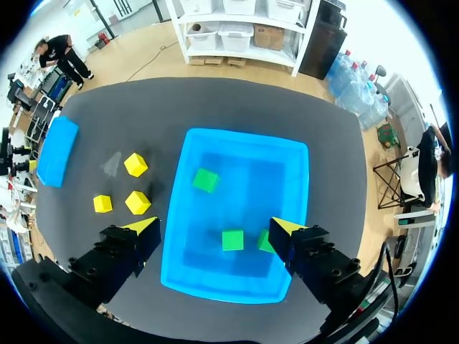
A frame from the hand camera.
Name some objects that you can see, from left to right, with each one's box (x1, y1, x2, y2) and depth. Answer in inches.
yellow cube: [93, 195, 113, 213]; 9.1 in
yellow cube: [124, 153, 148, 177]; 9.6 in
yellow cube: [125, 191, 151, 215]; 8.8 in
blue plastic tray: [161, 128, 308, 304]; 9.6 in
white shelf: [187, 42, 295, 67]; 40.7 in
green cube: [192, 168, 219, 194]; 8.7 in
green cube: [222, 229, 244, 251]; 7.5 in
green cube: [257, 229, 275, 253]; 7.6 in

